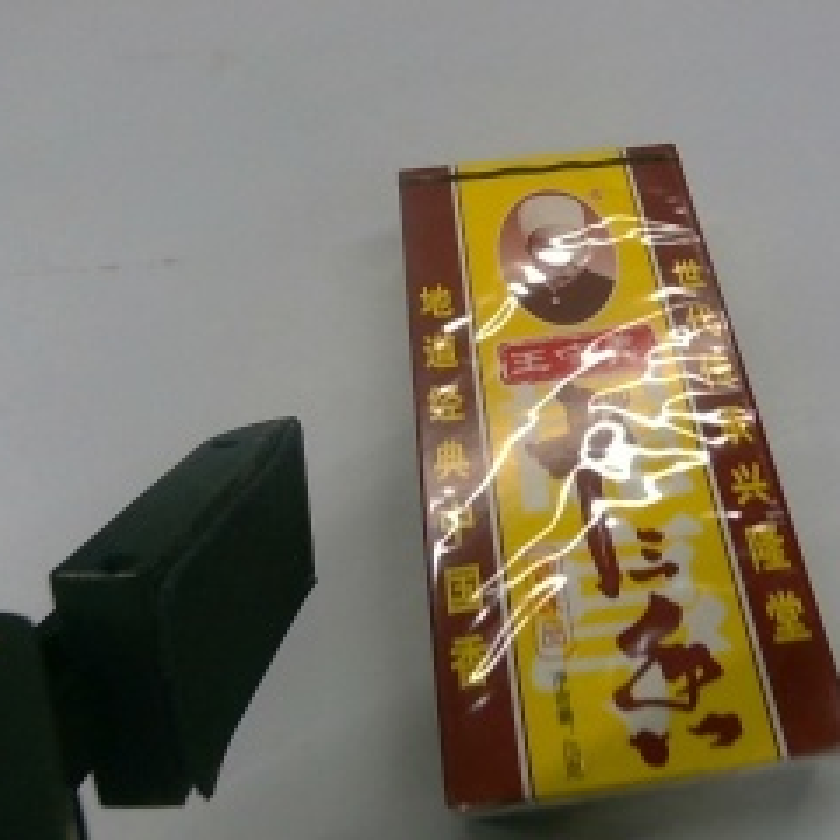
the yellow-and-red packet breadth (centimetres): 5.6
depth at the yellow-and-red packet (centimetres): 10.9
